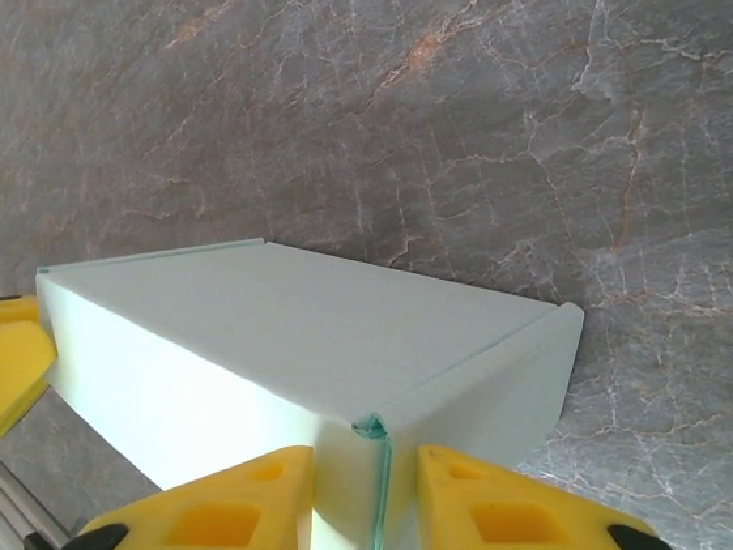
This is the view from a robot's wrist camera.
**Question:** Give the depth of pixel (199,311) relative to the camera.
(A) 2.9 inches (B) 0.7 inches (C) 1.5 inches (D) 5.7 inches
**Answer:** D

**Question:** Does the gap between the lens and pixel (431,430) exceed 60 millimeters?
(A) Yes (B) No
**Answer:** A

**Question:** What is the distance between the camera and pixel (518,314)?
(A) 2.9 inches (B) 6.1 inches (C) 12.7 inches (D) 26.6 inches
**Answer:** B

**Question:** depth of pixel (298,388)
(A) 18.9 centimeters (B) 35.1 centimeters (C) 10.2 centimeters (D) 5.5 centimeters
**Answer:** C

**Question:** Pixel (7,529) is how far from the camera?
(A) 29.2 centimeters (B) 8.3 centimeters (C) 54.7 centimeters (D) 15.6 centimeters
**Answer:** C

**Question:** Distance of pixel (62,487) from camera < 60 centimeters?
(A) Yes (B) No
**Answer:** A

